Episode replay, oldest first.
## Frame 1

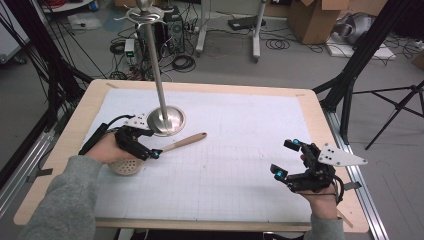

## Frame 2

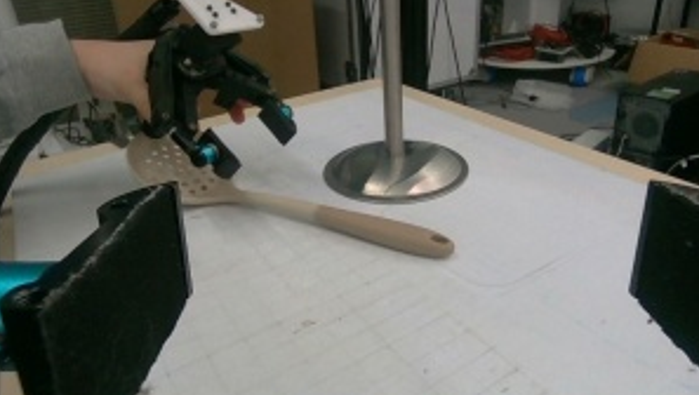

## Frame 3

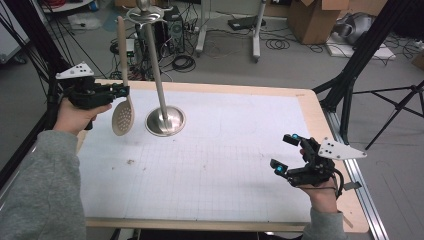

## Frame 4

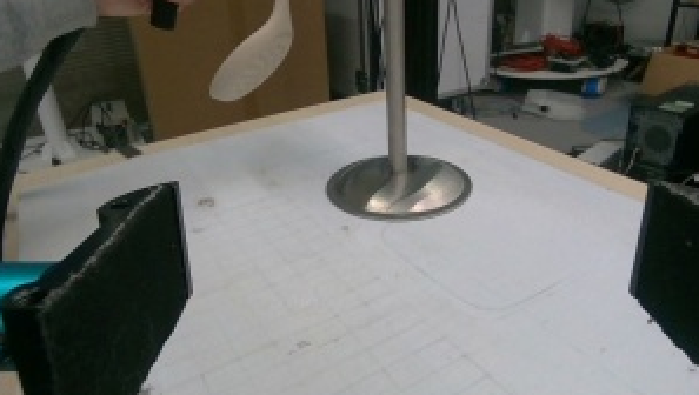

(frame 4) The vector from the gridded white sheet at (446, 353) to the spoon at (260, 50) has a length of 13.5 inches.
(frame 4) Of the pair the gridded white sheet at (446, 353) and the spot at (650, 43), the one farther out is the spot at (650, 43).
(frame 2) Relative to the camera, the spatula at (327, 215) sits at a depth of 17.0 inches.
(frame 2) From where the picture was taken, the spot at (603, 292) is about 13.4 inches away.
